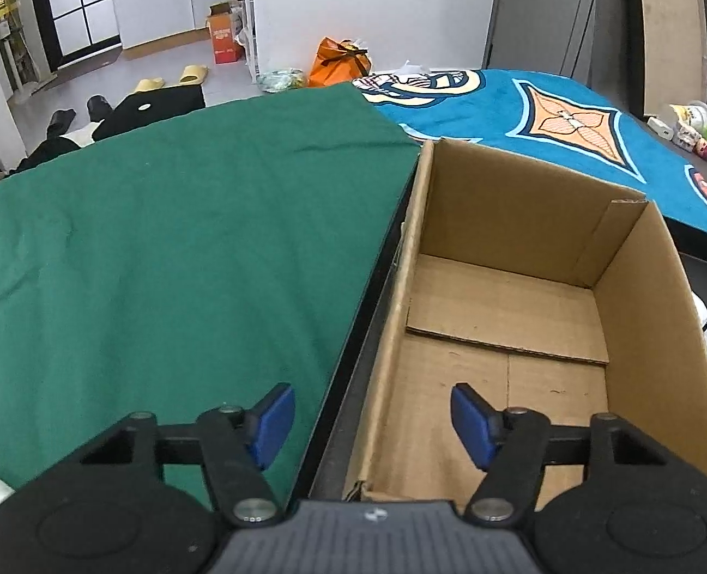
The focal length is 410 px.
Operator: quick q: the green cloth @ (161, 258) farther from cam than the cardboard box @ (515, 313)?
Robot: Yes.
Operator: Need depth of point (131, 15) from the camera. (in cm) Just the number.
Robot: 177
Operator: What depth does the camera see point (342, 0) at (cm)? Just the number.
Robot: 119
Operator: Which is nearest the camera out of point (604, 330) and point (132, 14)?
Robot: point (604, 330)
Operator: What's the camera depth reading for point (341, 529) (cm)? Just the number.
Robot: 5
